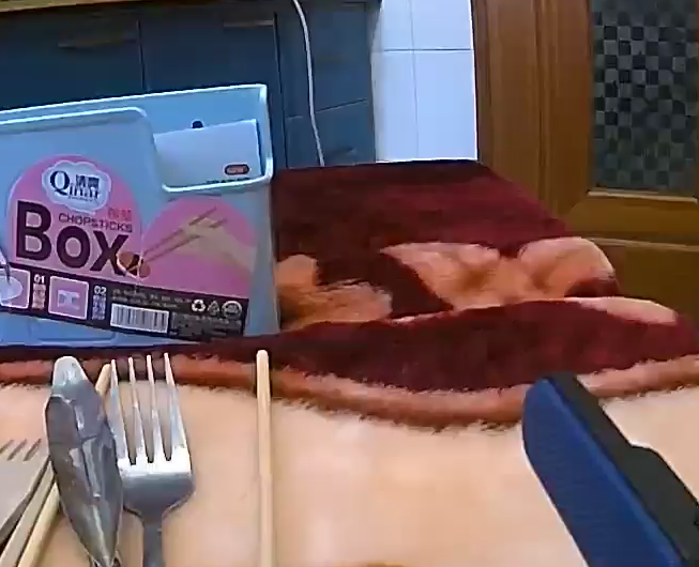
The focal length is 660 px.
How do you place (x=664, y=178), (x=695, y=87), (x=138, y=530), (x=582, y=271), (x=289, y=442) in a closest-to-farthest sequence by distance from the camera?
(x=138, y=530)
(x=289, y=442)
(x=582, y=271)
(x=695, y=87)
(x=664, y=178)

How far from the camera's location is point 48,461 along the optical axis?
0.633ft

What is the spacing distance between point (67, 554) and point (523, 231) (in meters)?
0.319

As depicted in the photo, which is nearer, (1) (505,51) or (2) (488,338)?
(2) (488,338)

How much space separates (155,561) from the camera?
16.2 cm

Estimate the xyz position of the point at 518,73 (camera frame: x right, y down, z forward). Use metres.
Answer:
(0.393, -0.460, 1.398)

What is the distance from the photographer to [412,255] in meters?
0.372

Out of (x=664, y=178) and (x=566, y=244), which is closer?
(x=566, y=244)

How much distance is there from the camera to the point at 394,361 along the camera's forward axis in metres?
0.268

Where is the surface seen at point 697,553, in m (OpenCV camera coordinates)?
(0.044, 0.034, 0.068)

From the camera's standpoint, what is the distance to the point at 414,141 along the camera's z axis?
169.7 centimetres

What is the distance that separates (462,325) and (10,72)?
82.0 cm

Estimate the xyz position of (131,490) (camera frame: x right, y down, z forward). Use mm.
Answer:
(-65, 66, 189)

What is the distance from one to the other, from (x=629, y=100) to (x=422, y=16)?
568 millimetres

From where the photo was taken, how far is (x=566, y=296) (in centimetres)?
33.7

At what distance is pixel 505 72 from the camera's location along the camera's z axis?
141.1 cm

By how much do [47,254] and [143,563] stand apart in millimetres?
161

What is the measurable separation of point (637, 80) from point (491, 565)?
1386 millimetres

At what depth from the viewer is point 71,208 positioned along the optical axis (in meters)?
0.263

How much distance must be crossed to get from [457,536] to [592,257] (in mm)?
237

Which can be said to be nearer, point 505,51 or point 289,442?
point 289,442

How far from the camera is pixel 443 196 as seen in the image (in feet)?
1.606

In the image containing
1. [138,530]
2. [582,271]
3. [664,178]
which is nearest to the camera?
[138,530]
